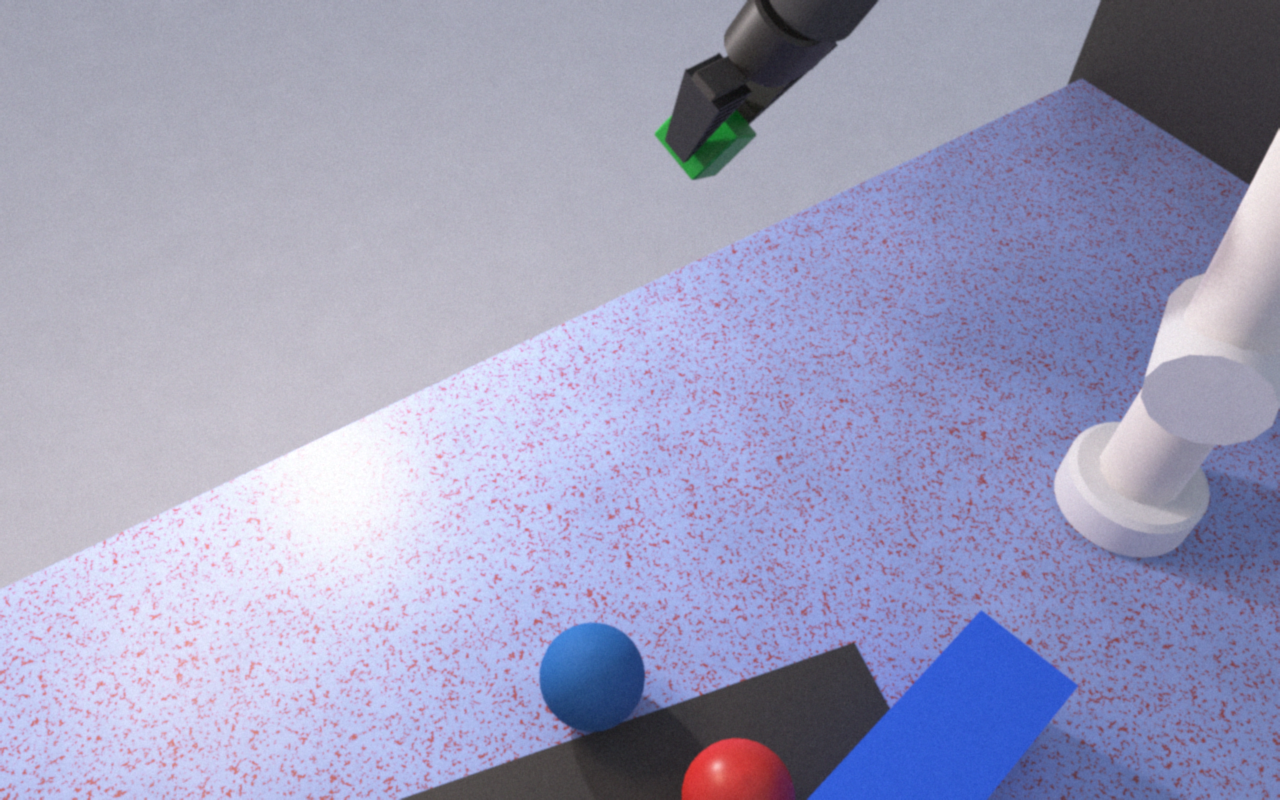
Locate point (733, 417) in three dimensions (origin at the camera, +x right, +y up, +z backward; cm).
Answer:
(6.3, -1.2, -72.7)

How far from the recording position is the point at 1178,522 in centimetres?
64.2

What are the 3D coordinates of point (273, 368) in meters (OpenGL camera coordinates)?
(-0.525, 0.045, -1.536)

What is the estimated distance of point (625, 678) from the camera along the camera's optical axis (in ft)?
1.815

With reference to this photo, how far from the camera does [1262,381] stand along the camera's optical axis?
1.763ft

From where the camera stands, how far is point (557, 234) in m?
1.732

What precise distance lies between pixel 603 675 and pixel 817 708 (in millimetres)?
131

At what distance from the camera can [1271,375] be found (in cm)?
53.9

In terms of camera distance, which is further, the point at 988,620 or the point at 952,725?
the point at 988,620

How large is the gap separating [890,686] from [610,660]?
169mm

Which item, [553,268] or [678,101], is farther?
[553,268]

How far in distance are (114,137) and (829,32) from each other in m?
1.680

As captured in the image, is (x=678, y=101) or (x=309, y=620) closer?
(x=678, y=101)

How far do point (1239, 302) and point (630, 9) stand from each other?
181.9 centimetres

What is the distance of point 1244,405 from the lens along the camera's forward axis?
0.552 m

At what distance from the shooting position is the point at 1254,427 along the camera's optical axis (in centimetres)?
55.9

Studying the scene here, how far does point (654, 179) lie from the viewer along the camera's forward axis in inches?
71.90
